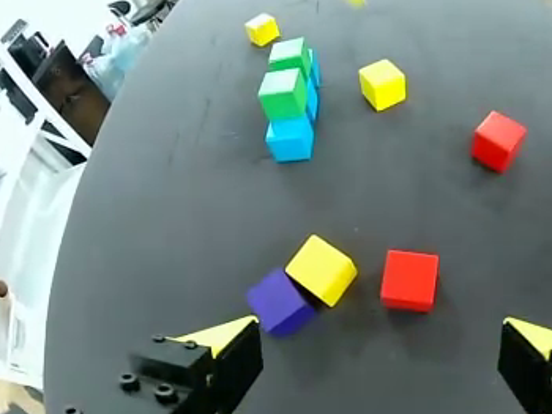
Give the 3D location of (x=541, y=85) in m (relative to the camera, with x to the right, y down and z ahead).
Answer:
(0.247, -0.123, 0.229)

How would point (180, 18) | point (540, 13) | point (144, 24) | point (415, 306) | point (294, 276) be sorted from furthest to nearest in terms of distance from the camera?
point (144, 24)
point (180, 18)
point (540, 13)
point (294, 276)
point (415, 306)

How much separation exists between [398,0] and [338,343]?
42.4cm

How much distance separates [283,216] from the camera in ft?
0.857

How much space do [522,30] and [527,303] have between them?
32.6cm

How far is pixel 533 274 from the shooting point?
0.545ft

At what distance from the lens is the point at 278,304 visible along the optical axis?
0.647 feet

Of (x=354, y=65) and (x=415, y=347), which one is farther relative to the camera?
(x=354, y=65)

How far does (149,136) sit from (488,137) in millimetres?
368

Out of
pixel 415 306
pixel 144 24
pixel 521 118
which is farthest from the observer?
pixel 144 24

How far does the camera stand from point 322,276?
195mm

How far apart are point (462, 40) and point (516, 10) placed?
0.406 feet

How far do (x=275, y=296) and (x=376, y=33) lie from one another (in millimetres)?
314

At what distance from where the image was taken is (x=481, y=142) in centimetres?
20.4

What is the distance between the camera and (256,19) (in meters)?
0.390

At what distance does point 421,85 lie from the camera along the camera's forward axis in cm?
27.7

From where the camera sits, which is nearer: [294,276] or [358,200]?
[294,276]

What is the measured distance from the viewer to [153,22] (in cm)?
207.4

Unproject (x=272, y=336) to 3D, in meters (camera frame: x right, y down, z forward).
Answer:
(-0.007, 0.088, 0.219)

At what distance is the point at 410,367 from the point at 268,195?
17.1 cm

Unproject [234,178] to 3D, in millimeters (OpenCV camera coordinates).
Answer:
(-38, -25, 300)

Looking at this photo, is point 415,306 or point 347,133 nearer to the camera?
point 415,306

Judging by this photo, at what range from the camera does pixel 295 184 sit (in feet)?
0.889
